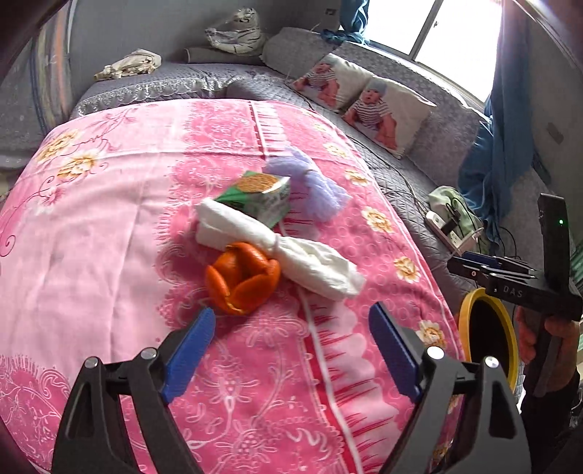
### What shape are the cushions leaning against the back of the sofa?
The cushions are roughly square.

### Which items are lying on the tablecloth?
orange-red lobed object, long white object, green box, lilac tuft

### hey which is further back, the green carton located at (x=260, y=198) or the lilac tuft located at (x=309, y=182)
The lilac tuft

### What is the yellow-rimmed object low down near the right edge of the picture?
a bucket

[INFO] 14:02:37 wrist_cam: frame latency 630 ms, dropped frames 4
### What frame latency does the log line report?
The log line reports a frame latency of 630 ms.

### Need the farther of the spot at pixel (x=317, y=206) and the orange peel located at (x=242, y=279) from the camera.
The spot at pixel (x=317, y=206)

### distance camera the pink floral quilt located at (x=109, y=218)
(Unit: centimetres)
18.7 cm

